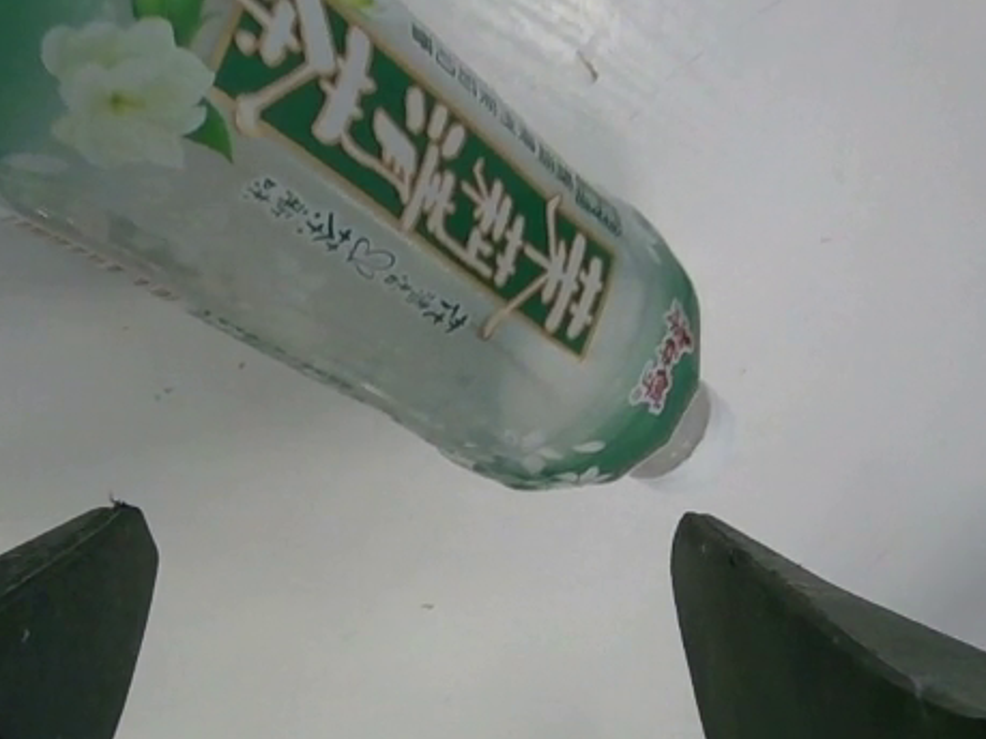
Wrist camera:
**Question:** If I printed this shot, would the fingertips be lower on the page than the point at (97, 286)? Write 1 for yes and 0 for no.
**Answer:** 1

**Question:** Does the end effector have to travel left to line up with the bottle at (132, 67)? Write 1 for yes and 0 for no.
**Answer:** 1

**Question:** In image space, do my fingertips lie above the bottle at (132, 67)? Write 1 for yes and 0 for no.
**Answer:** 0

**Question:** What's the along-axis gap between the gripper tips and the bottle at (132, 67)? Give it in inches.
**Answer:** 0.7in

